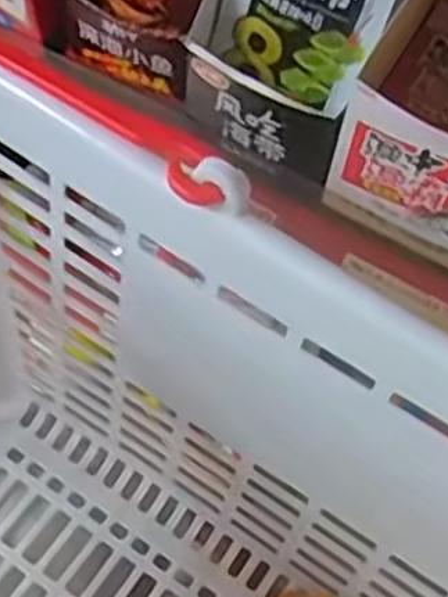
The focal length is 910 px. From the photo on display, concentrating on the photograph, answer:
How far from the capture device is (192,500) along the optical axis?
0.451 m

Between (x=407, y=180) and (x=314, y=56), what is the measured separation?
67 millimetres

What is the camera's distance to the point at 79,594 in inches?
17.27

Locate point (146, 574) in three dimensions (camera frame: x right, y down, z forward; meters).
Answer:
(-0.038, 0.136, 0.447)

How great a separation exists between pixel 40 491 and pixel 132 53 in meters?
0.221

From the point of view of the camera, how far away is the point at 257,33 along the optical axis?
397mm

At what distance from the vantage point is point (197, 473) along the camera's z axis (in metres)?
0.430

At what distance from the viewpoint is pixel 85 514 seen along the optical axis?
458 mm

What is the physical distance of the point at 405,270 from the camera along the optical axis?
42.3 cm

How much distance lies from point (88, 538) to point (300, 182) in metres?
0.204

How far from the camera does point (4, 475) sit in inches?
18.34

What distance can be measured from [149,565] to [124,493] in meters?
0.039

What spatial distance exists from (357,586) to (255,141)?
0.675ft

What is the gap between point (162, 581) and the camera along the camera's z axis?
0.447 m

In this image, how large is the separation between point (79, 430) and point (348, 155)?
0.202m

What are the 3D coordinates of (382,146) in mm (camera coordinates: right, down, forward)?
(63, -61, 368)

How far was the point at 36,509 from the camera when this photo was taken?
1.505 ft

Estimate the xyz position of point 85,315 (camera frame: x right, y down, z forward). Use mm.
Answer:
(-59, 7, 391)
